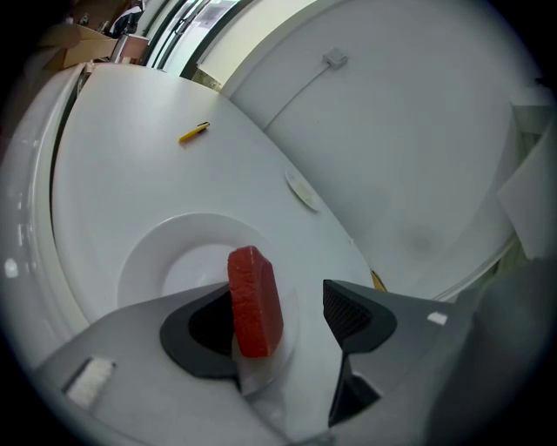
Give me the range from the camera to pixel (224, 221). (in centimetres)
13.7
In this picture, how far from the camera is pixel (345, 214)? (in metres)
0.645
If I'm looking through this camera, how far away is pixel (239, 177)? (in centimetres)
21.8
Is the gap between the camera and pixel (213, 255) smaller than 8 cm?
No.
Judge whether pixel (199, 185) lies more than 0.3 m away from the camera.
No.
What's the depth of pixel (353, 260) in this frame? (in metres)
0.402
